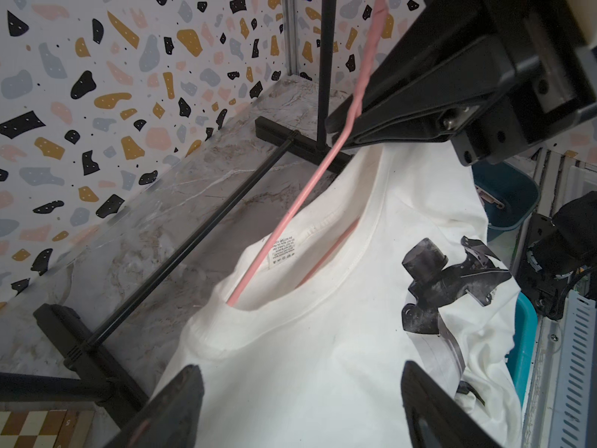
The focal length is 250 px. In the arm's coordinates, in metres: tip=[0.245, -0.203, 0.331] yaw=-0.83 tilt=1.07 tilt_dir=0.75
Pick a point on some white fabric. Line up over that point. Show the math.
White fabric: pixel (299, 357)
Where the gripper would land: (304, 391)
Error right in the image ≈ -0.004 m
Error up in the image ≈ 0.017 m
Image right, in the arm's axes = (cos(yaw), sin(yaw)) = (cos(-0.83), sin(-0.83)) = (0.675, -0.738)
Image up, in the arm's axes = (-sin(yaw), cos(yaw)) = (0.738, 0.675)
Move = error right * image right + error up * image up = -0.004 * (0.675, -0.738) + 0.017 * (0.738, 0.675) = (0.010, 0.014) m
Target = tip + move = (0.245, -0.203) + (0.010, 0.014) = (0.255, -0.189) m
Length of the move = sqrt(0.010^2 + 0.014^2) = 0.017 m
Lined up already (within 0.02 m)? 0.017 < 0.02, so yes
